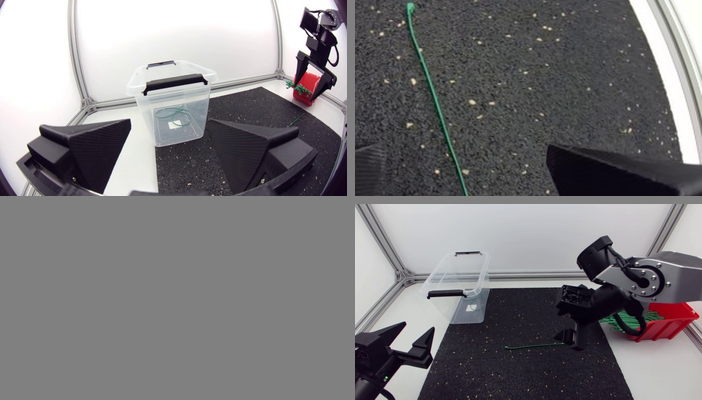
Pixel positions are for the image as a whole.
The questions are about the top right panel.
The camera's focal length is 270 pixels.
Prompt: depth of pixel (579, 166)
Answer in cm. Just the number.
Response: 8.3

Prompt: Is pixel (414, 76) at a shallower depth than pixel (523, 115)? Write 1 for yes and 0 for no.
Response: 1

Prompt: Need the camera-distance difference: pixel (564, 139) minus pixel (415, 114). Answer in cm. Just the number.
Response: 6.0

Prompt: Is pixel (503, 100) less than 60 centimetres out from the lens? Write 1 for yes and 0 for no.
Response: 1

